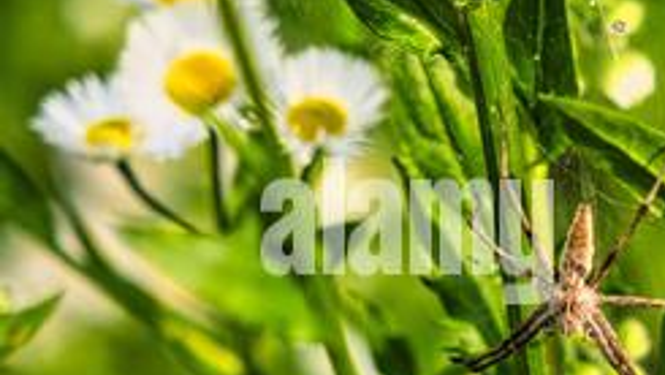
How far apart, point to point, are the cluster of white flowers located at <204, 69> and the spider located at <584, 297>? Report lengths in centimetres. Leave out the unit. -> 7.0
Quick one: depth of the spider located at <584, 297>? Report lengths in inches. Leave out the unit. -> 12.0
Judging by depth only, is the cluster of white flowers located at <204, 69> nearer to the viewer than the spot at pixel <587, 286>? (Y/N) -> N
